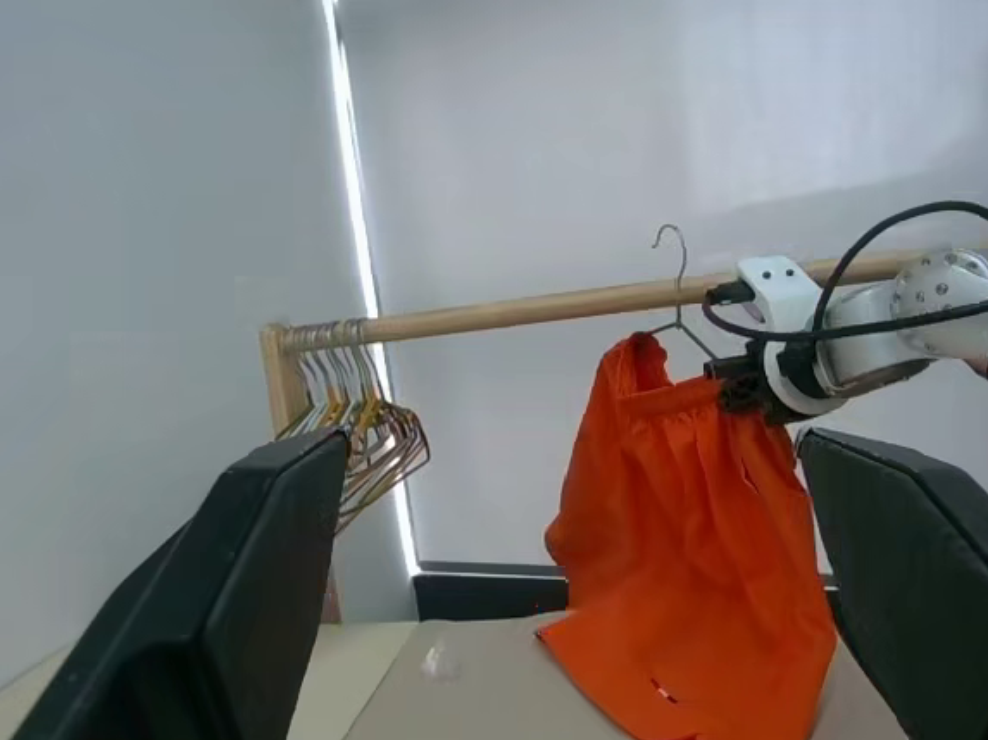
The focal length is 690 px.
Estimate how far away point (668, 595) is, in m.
0.588
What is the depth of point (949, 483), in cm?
7.7
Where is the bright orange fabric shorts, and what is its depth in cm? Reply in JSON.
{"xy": [692, 554], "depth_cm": 57.3}
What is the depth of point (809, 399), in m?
0.435
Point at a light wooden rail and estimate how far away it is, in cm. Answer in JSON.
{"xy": [526, 314], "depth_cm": 70.6}
